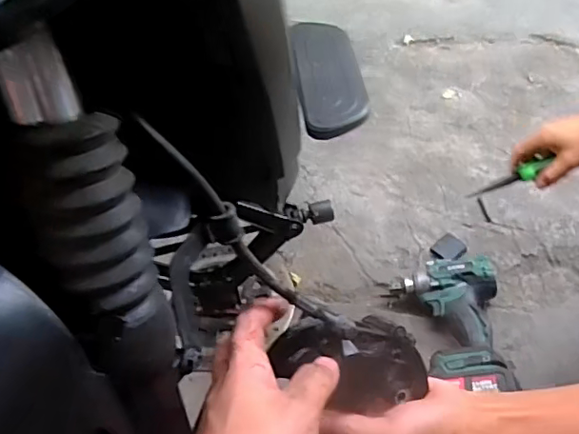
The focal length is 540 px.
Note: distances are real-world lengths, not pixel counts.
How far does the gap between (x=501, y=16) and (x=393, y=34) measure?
10.30 inches

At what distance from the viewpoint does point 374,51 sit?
1180 millimetres

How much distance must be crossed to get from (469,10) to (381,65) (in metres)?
0.315

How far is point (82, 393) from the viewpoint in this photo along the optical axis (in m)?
0.237

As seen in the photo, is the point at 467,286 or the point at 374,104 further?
the point at 374,104

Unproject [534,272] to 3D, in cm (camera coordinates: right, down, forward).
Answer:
(36.6, 8.3, 78.3)

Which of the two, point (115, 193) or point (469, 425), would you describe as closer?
point (115, 193)

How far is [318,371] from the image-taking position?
1.012ft

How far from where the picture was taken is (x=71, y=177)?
212 mm

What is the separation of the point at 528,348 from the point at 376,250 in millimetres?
263

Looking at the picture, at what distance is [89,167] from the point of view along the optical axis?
8.54 inches

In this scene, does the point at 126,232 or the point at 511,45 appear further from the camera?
the point at 511,45

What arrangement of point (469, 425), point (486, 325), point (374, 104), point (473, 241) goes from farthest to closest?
point (374, 104) > point (473, 241) > point (486, 325) > point (469, 425)

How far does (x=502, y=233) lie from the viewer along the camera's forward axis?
32.90 inches

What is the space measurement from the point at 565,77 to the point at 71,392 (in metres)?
1.150

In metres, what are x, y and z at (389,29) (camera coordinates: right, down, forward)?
(0.237, -0.442, 1.255)

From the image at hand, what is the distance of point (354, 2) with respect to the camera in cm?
132.6

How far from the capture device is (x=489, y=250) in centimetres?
82.5

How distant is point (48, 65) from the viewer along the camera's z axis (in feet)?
0.689

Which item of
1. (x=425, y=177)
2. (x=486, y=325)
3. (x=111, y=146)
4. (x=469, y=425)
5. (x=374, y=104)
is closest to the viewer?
(x=111, y=146)

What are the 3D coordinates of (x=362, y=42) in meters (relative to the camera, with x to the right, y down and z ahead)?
(0.164, -0.393, 1.206)

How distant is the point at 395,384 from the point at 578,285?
48.3cm

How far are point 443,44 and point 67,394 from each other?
1170 millimetres
